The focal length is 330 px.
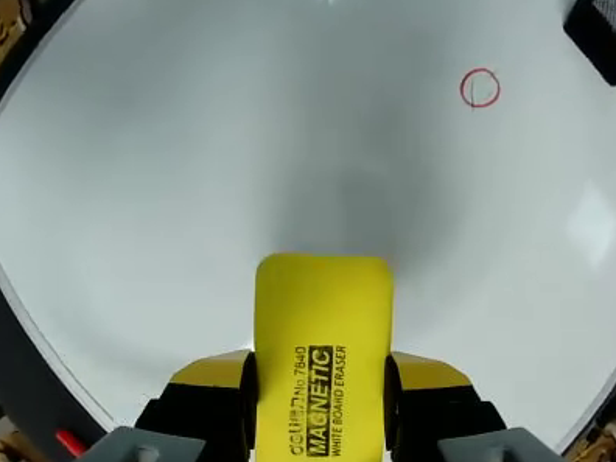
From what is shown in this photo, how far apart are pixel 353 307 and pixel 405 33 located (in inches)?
6.82

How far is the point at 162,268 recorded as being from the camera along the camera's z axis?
0.183m

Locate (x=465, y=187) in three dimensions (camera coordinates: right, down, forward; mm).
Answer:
(92, -25, 175)

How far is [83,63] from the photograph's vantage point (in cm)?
18.5

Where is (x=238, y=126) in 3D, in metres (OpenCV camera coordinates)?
(-0.040, -0.060, 0.180)

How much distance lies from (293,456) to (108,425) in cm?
19.1

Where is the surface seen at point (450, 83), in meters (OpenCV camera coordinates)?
(0.088, -0.091, 0.175)

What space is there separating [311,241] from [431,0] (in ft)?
0.604

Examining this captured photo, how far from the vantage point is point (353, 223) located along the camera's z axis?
0.178 m

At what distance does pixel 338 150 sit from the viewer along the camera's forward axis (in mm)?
178

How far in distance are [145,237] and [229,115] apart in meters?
0.089

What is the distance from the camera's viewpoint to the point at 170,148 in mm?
182

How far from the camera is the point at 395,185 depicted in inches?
6.97

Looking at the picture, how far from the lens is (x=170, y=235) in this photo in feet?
0.598

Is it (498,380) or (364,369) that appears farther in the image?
(498,380)

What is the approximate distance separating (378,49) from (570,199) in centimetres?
16.5

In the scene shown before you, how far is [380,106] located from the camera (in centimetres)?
17.7

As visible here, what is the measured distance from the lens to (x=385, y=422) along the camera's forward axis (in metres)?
0.092

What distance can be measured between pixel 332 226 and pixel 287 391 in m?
0.101

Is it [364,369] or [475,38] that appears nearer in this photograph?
[364,369]
